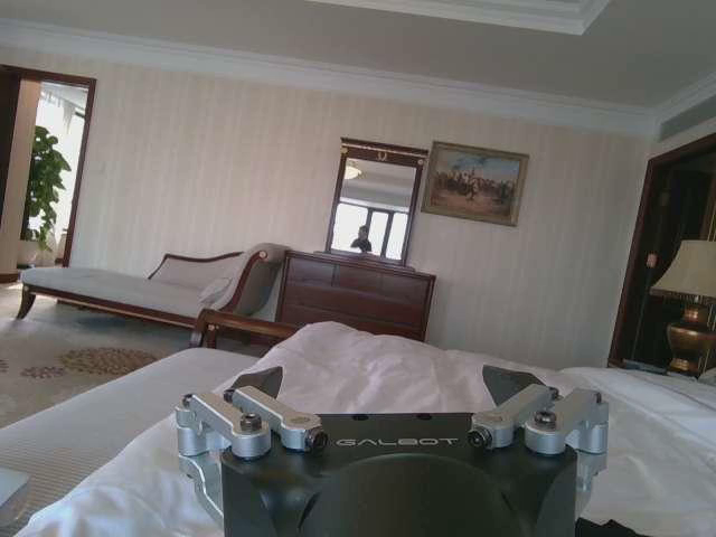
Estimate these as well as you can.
Pick the nearer of point (x=62, y=410) and point (x=63, y=95).
point (x=62, y=410)
Can you estimate how far point (x=62, y=410) is from point (x=55, y=314)? Answer in centimeters. A rough figure will do.
283
How far does point (x=476, y=284) sit from point (x=561, y=59)? Answer in centimeters. A rough figure will do.
169
